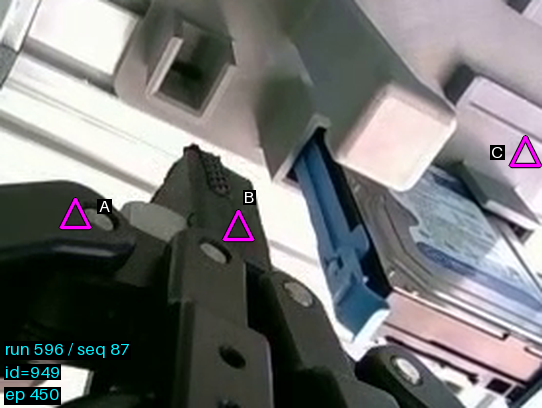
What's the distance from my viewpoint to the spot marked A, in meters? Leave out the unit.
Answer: 0.113
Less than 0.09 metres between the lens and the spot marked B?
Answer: no
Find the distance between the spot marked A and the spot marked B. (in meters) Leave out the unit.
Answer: 0.039
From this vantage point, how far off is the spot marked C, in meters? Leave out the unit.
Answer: 0.401
